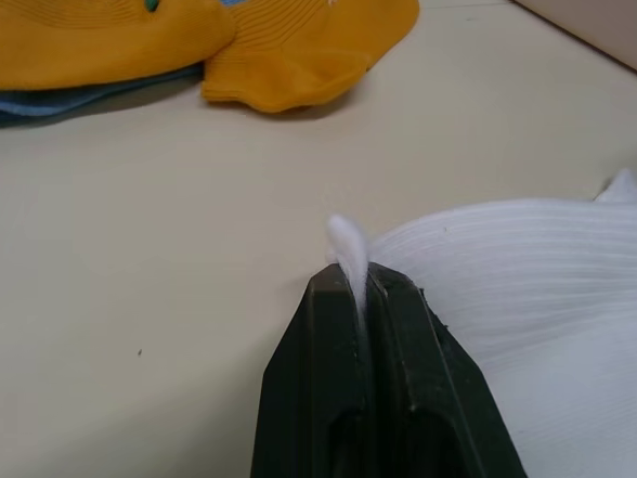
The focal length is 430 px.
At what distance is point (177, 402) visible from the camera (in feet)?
0.35

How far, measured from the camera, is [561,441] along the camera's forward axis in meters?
0.10

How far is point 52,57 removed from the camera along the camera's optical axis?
0.539 feet

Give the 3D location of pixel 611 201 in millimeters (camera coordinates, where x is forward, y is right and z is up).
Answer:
(187, 129, 17)

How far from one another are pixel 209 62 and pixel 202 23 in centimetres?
1.7

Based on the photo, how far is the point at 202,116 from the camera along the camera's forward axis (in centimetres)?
18.9

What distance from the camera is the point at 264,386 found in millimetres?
64

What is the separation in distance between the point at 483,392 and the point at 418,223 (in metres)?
0.06

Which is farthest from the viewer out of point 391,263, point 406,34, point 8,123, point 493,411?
point 406,34

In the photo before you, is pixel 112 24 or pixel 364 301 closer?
pixel 364 301

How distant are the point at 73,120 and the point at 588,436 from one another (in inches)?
7.97

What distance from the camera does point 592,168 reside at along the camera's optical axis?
0.683 feet

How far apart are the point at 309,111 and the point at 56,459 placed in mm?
165

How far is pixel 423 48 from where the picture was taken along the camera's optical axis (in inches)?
10.78

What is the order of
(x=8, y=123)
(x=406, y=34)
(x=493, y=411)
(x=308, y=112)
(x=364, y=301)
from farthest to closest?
1. (x=406, y=34)
2. (x=308, y=112)
3. (x=8, y=123)
4. (x=364, y=301)
5. (x=493, y=411)

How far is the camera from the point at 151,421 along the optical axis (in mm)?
102

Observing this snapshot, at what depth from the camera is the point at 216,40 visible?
0.655 ft

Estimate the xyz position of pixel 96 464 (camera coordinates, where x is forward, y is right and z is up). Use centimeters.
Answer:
(9.5, -5.0, -5.1)

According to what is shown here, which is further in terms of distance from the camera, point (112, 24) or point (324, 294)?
point (112, 24)

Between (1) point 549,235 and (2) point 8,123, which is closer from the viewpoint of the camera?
(1) point 549,235

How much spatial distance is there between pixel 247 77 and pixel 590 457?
0.19 m

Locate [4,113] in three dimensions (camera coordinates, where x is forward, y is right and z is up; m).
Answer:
(0.163, -0.122, 0.049)

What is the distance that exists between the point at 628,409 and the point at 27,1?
25.2 cm
